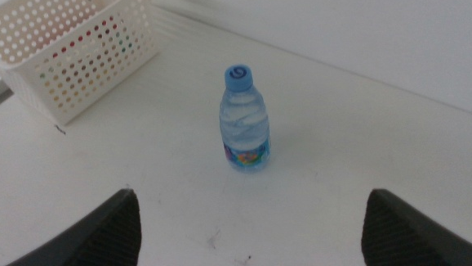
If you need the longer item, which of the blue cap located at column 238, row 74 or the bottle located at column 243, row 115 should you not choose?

the blue cap

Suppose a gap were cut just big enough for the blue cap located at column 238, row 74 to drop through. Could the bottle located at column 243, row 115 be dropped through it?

no

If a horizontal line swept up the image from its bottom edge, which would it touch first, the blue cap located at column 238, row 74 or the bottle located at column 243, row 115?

the bottle

